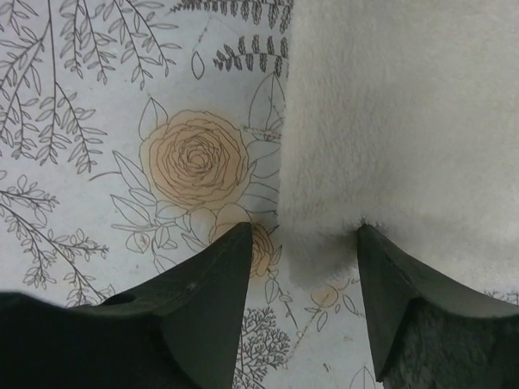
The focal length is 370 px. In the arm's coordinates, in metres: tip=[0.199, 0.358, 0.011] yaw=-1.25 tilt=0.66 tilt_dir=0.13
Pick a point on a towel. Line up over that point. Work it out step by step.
Towel: at (475, 130)
Going straight down, the gripper lands at: (301, 226)
Error right in the picture ≈ 0.068 m
Error up in the picture ≈ 0.040 m
Picture right, in the arm's axes = (cos(yaw), sin(yaw)) = (cos(-1.25), sin(-1.25)) = (0.315, -0.949)
Picture up, in the arm's axes = (-sin(yaw), cos(yaw)) = (0.949, 0.315)
Move = error right * picture right + error up * picture up = 0.068 * (0.315, -0.949) + 0.040 * (0.949, 0.315) = (0.059, -0.052) m
Goal = tip + move = (0.199, 0.358) + (0.059, -0.052) = (0.258, 0.306) m
Distance to move = sqrt(0.059^2 + (-0.052)^2) = 0.079 m
Already lined up (within 0.02 m)? 0.079 >= 0.02, so no
